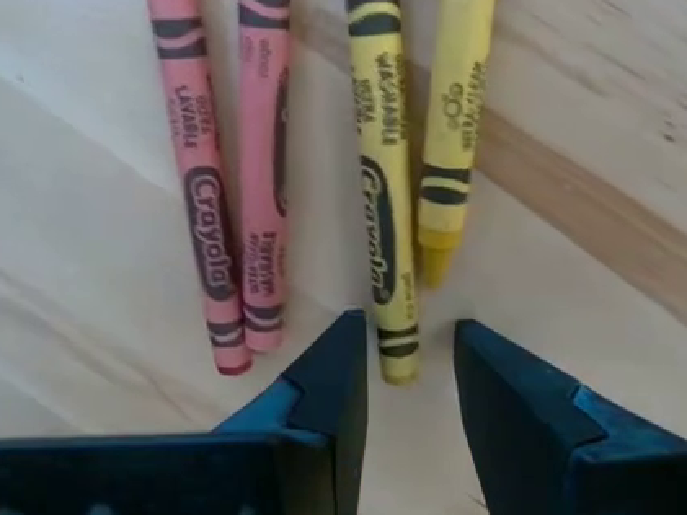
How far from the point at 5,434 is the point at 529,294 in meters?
0.17

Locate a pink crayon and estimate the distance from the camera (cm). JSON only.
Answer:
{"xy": [263, 165], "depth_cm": 10.0}

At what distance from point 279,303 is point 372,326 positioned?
20mm

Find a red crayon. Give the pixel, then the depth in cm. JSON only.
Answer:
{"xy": [196, 198], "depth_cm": 10.6}

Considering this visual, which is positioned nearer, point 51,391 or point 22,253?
point 22,253

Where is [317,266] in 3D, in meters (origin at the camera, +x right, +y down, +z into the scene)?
(-0.005, 0.002, 0.112)

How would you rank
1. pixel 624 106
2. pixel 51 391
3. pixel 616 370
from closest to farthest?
1. pixel 624 106
2. pixel 616 370
3. pixel 51 391

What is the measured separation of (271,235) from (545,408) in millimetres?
61

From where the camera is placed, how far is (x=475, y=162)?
9.2cm

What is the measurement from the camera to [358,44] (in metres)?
0.09

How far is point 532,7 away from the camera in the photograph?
7.9cm

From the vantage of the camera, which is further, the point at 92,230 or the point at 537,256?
the point at 92,230

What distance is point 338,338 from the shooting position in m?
0.09

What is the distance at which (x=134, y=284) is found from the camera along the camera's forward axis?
0.13 metres

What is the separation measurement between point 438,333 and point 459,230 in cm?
2.6

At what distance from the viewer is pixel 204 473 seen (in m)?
0.04

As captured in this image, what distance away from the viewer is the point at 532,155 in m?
0.09

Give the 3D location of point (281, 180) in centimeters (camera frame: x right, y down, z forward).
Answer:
(-1.2, -1.5, 10.2)

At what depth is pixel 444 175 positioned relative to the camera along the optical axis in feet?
0.29
